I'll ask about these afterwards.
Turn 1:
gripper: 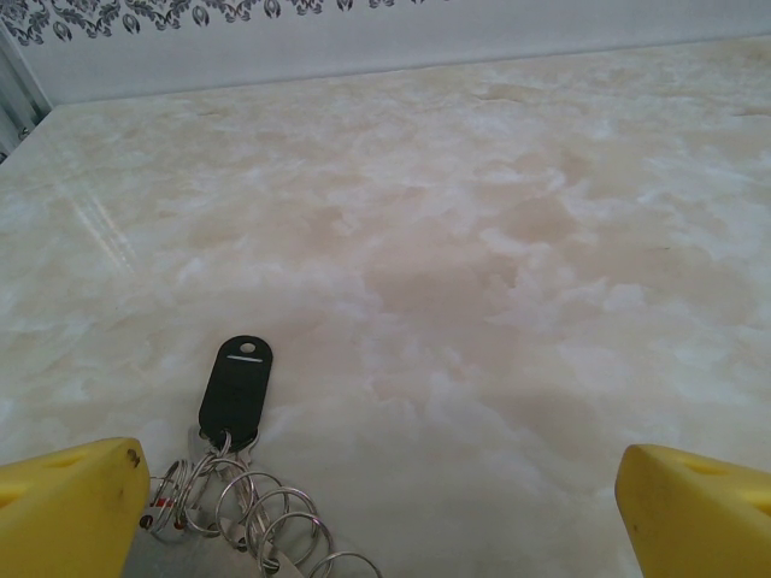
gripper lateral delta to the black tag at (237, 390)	Left 55 millimetres
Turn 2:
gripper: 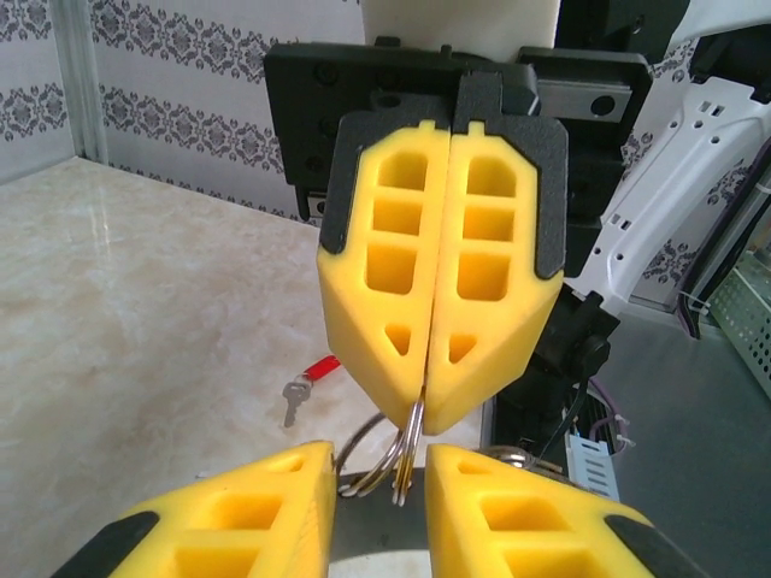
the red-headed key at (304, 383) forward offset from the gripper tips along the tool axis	310 millimetres
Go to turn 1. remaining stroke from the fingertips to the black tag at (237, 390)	78 millimetres
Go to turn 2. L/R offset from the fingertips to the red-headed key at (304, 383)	Left 75 millimetres
